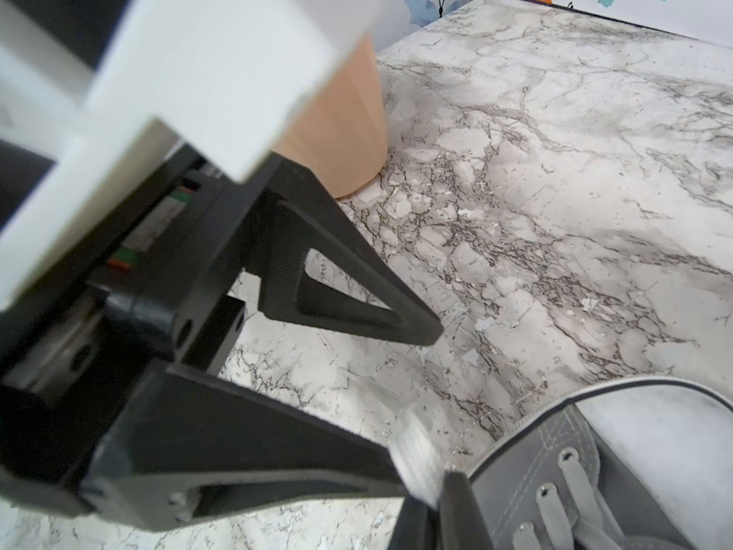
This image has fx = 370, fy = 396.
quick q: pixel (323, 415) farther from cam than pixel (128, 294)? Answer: yes
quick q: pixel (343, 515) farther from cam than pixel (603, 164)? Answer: no
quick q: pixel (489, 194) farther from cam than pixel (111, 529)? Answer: yes
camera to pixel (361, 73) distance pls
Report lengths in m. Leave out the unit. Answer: 0.29
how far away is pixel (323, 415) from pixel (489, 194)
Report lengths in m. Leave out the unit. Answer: 0.20
